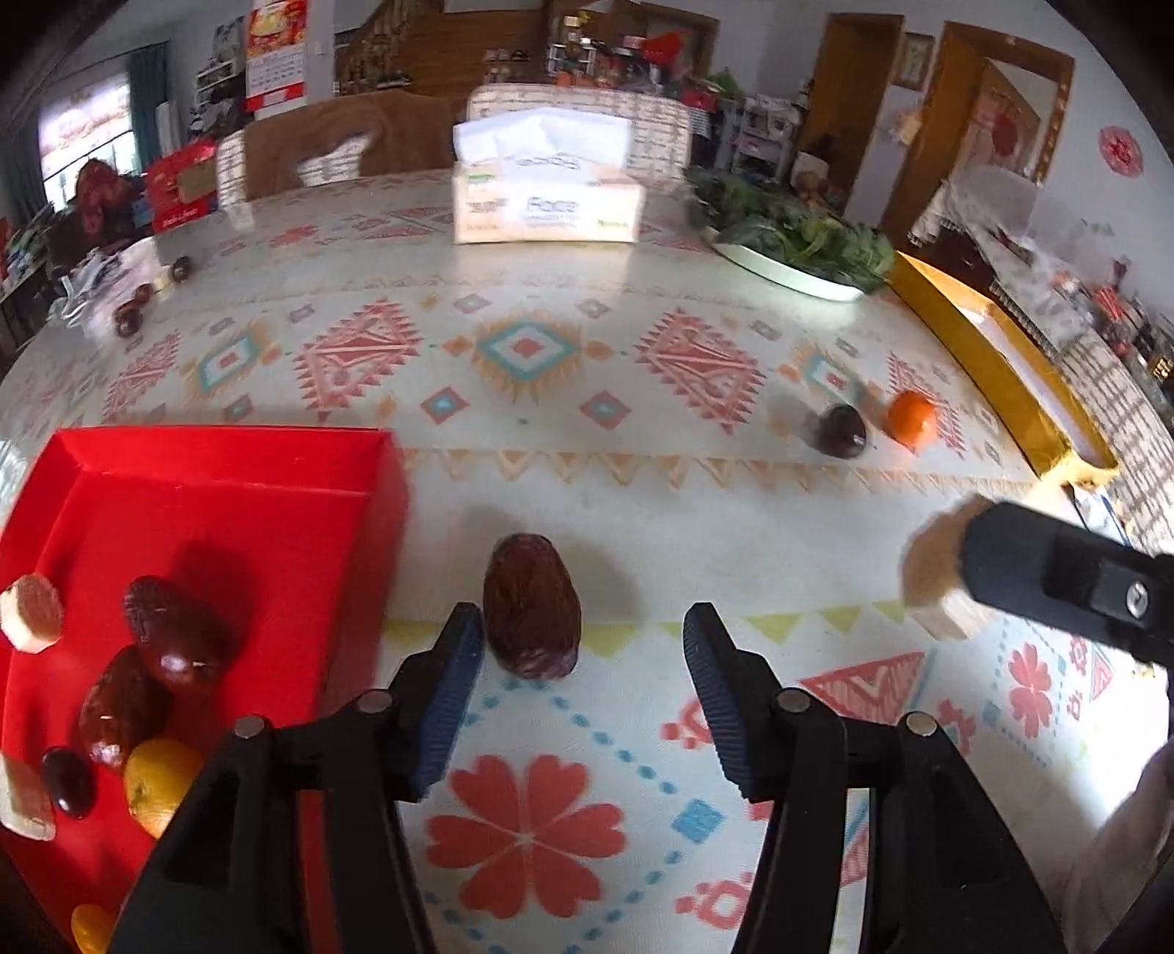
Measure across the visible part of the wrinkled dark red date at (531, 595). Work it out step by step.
True size ~ 4.2 cm
Edges: (531, 534), (531, 679)
Size in pixels = 679 - 534 = 145 px
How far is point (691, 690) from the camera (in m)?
0.129
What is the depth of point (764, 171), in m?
2.858
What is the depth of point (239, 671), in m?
0.106
